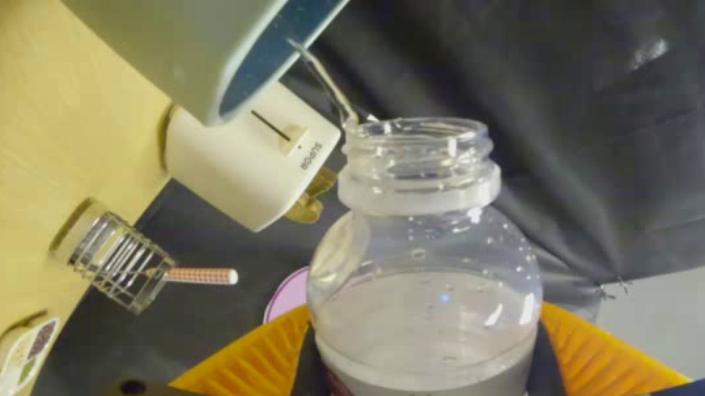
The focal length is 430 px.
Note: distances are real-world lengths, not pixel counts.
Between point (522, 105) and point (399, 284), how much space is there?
89.5cm

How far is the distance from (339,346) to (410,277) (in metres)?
0.03

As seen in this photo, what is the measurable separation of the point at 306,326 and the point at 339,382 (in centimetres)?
2.5

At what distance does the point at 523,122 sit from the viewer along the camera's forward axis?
91.6cm

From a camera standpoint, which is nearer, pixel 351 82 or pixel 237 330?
pixel 237 330

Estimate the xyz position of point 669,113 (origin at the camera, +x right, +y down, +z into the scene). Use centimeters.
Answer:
(63.8, -17.8, 68.3)

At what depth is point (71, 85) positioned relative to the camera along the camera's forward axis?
22.4 centimetres

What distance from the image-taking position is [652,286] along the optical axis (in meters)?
1.30

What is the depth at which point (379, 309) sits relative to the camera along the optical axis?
10.0 cm

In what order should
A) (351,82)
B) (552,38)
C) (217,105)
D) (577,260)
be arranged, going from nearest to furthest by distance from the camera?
(217,105) < (552,38) < (351,82) < (577,260)

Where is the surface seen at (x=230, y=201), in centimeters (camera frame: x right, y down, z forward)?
(-13.0, 0.8, 44.6)

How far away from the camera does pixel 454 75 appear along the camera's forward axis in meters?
0.90

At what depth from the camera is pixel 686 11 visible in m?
0.50

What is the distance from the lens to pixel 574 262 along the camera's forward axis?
131.0 cm

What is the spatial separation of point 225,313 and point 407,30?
2.571ft

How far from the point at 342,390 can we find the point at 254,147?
1.136 ft

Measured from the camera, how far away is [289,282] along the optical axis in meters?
0.93

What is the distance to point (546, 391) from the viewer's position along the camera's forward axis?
0.09 m

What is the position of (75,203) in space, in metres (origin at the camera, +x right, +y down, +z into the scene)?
(-0.240, 0.017, 0.314)

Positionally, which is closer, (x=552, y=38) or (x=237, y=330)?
(x=552, y=38)

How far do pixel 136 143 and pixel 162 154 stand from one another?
0.09m

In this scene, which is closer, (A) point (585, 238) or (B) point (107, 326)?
(B) point (107, 326)

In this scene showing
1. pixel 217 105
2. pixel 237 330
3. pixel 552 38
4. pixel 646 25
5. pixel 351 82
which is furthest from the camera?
pixel 351 82
